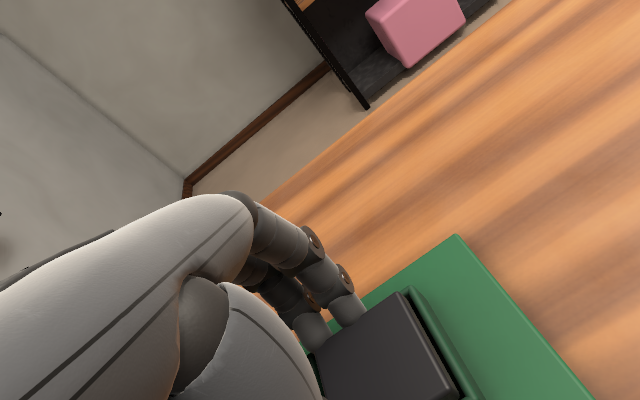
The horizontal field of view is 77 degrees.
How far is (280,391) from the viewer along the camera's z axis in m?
0.09

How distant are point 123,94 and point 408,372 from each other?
2.89 metres

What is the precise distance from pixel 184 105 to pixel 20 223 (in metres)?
1.40

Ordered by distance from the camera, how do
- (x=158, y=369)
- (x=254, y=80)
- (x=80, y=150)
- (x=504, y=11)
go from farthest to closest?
1. (x=254, y=80)
2. (x=80, y=150)
3. (x=504, y=11)
4. (x=158, y=369)

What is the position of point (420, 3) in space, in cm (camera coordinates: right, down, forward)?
(46.9, -91.7, 186.5)

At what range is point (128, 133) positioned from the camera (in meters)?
2.75

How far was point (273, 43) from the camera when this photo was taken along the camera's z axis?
104.27 inches

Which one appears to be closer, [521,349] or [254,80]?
[521,349]

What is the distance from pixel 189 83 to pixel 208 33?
0.35 m

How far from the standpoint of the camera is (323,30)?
218.9 cm

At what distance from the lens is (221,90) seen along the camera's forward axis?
273.7cm

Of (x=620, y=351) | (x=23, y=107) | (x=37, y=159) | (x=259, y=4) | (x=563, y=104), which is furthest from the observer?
(x=259, y=4)

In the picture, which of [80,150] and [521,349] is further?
[80,150]

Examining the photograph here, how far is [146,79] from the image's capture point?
2595mm

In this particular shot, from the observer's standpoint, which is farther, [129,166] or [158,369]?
[129,166]

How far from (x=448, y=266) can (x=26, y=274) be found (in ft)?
0.58

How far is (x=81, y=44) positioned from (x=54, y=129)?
24.67 inches

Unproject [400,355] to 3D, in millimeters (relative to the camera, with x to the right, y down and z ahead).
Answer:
(32, 62, 159)

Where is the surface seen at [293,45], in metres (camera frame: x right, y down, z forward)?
(-0.178, -1.037, 2.683)

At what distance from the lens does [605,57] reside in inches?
9.53

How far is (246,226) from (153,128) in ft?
9.61

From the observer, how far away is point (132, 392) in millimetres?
62

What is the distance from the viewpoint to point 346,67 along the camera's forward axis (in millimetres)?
2327
